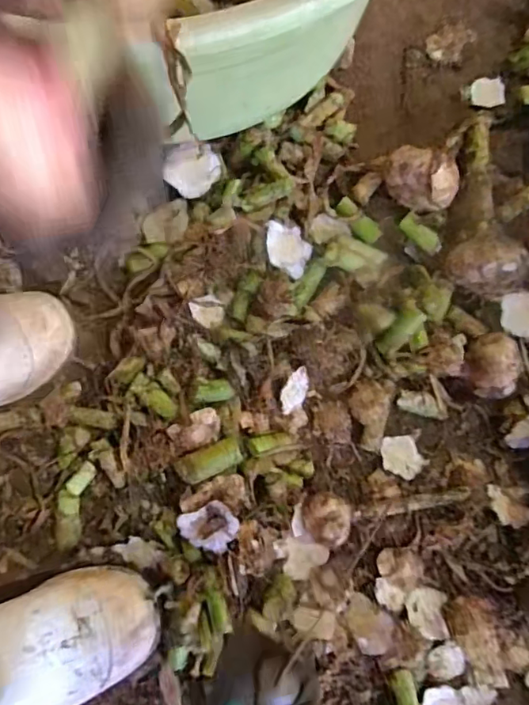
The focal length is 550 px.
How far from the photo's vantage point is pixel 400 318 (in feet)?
1.604

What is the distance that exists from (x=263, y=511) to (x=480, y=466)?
198mm

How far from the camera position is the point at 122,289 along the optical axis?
0.505 m

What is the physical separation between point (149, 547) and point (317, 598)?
0.478 feet

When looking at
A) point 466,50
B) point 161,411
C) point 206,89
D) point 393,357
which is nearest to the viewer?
point 206,89

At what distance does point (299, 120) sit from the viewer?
1.686ft

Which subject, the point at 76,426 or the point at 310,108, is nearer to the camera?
the point at 76,426

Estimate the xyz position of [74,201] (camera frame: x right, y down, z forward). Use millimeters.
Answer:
(-66, -53, 184)

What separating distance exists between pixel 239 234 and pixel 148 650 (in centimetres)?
35.4

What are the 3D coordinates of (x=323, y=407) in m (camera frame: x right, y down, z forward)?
(0.052, 0.050, 0.500)

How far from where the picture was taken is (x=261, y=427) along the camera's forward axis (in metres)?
0.474

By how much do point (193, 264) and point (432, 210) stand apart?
0.227 meters

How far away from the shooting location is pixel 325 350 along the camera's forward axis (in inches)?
18.96

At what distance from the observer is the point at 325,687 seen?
1.505ft

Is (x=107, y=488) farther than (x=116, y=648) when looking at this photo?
Yes

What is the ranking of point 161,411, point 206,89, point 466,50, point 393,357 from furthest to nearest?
point 466,50 → point 393,357 → point 161,411 → point 206,89

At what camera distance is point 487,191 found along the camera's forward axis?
50.6 cm

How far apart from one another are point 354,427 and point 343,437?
0.54 inches

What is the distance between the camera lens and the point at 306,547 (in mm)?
479

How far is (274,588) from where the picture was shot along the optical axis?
451mm

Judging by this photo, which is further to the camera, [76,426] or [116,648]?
[76,426]

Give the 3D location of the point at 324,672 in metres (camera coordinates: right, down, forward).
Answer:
(0.047, 0.261, 0.456)

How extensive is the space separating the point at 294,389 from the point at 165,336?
123 mm
